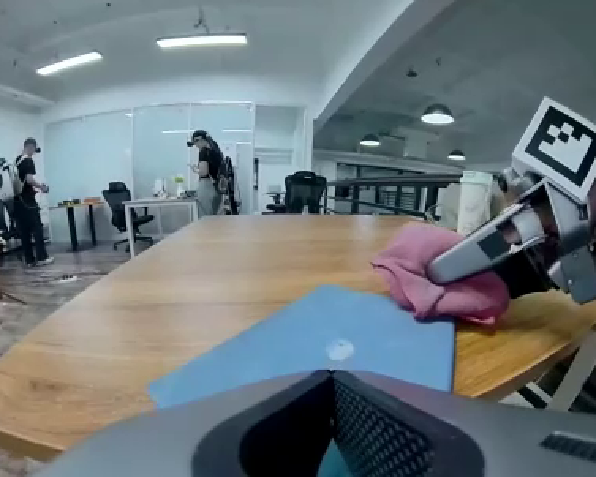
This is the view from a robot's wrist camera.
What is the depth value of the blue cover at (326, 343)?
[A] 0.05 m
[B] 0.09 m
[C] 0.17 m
C
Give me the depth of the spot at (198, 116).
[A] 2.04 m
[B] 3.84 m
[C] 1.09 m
B
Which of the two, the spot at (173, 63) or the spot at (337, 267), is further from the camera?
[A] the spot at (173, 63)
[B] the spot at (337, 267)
A
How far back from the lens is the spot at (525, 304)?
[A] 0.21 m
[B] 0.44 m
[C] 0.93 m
A
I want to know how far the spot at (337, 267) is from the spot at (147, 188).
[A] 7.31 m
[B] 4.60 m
B
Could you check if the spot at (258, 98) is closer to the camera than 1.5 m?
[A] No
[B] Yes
A
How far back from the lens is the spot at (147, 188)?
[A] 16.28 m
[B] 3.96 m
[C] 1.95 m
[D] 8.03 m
B
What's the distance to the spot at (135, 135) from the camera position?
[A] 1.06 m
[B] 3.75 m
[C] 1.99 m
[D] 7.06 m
B
